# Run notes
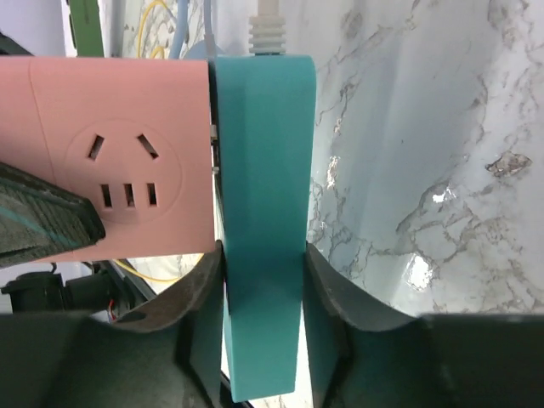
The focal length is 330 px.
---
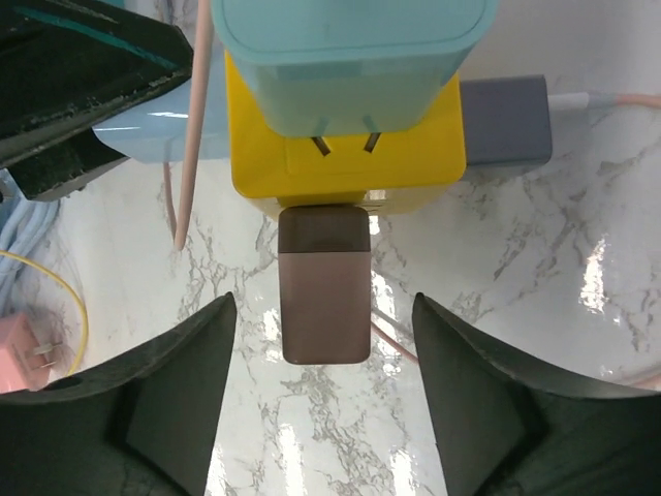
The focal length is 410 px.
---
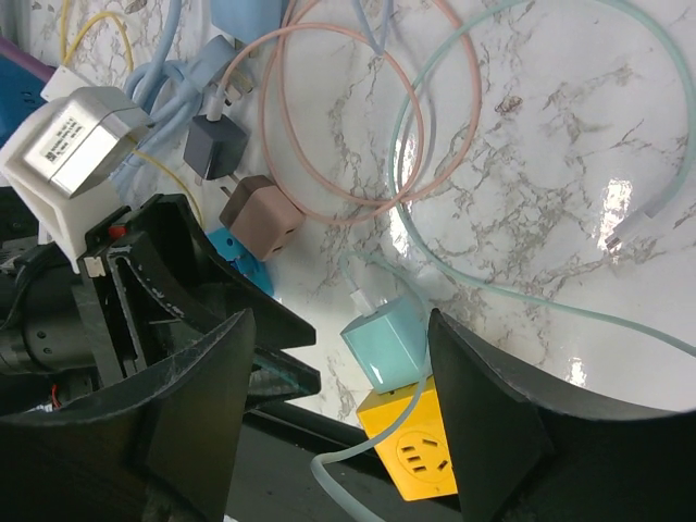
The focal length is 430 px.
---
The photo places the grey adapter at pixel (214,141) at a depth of 27.2 cm.
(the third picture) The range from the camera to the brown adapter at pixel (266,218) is 27.5 cm.
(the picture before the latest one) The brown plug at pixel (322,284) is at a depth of 11.5 cm.
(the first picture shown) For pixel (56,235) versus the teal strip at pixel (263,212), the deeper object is the teal strip at pixel (263,212).
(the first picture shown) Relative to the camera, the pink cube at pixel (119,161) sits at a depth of 9.8 cm.
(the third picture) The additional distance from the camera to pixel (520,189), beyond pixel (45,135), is 5.9 cm.
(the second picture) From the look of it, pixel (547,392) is 6.3 cm from the camera.
